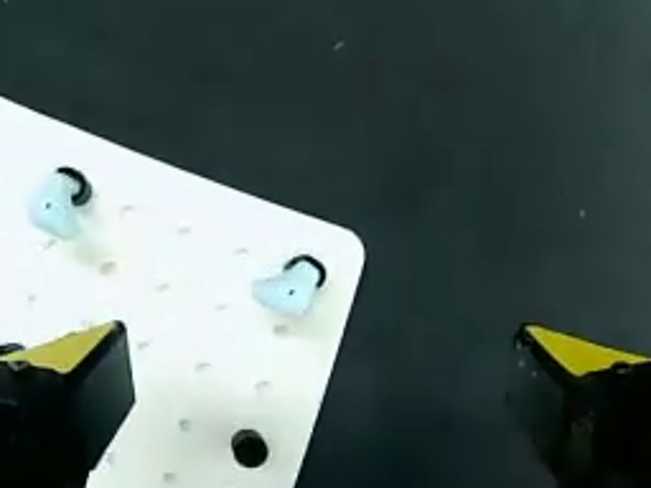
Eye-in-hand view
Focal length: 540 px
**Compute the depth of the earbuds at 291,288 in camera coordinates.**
14.6 centimetres

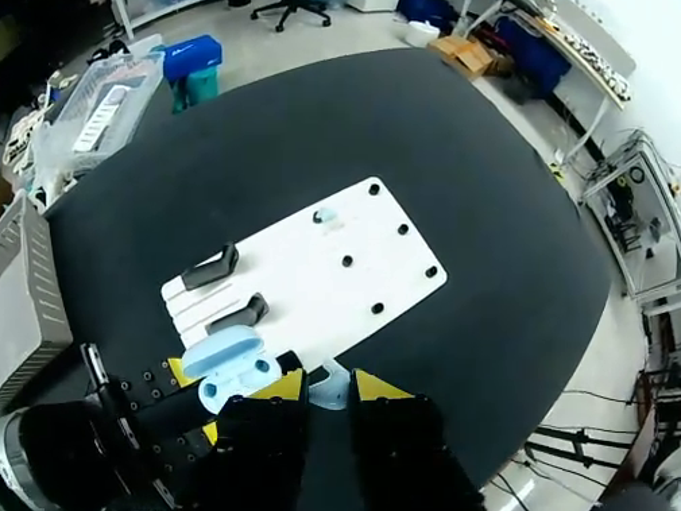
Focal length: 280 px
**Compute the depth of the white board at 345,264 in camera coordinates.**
30.7 centimetres

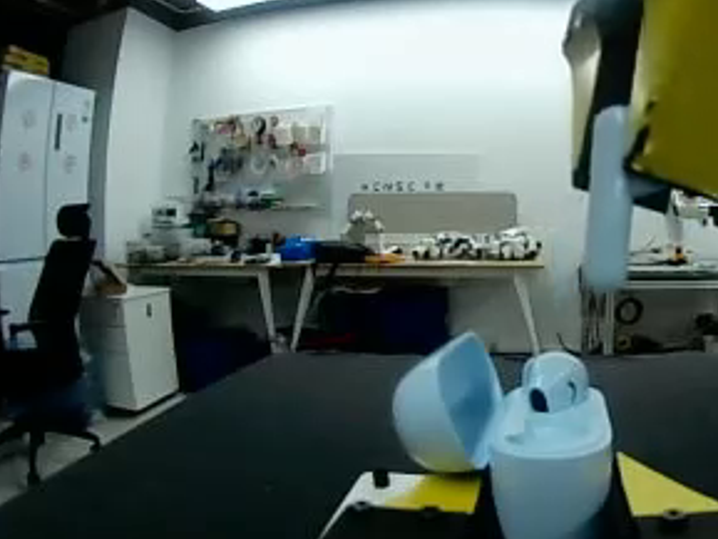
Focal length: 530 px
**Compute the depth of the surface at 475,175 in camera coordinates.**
306.7 centimetres

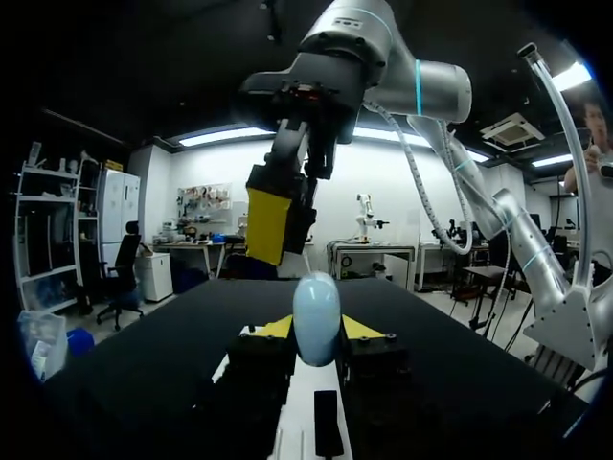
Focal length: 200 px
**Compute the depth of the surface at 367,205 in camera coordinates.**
272.4 centimetres

